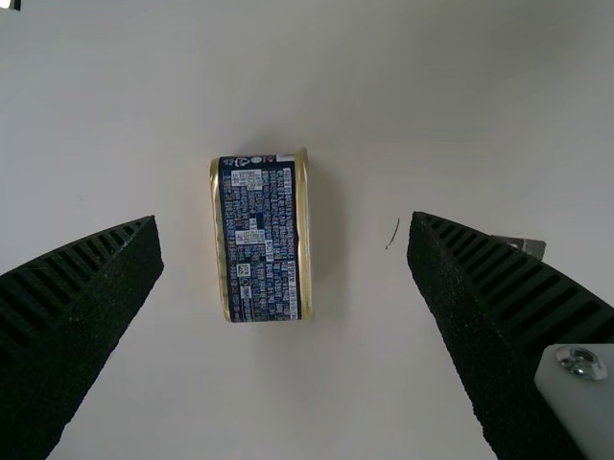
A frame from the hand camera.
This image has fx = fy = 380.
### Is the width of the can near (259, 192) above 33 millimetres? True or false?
True

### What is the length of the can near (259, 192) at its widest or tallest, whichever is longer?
About 88 millimetres

